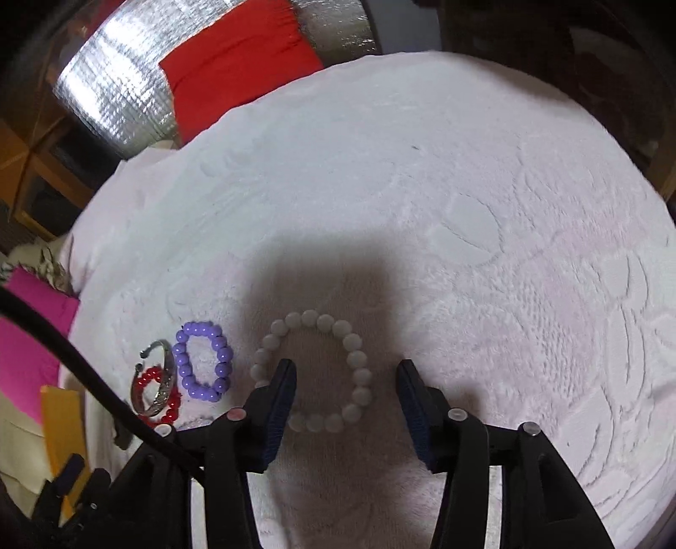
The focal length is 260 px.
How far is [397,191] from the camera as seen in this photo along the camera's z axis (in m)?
0.161

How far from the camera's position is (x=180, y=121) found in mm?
459

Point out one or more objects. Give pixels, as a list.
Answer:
- white bead bracelet (315,371)

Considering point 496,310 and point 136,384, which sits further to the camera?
point 136,384

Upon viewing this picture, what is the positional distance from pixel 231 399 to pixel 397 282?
0.119 m

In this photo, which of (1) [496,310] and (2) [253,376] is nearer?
(1) [496,310]

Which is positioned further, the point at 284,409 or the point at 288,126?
the point at 288,126

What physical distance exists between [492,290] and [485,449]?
0.084m

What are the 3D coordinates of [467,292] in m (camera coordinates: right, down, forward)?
(0.065, -0.003, 0.123)

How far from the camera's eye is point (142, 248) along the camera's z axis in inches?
10.32

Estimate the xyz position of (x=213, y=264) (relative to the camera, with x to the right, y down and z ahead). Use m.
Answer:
(-0.102, -0.027, 0.188)

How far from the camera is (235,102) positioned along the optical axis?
43.5 cm

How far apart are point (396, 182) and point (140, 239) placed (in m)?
0.341

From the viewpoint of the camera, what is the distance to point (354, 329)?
0.134 metres

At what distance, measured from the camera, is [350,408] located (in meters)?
0.119

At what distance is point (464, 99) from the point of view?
18.8 centimetres

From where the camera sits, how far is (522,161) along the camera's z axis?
142mm

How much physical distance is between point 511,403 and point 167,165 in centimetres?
59.8
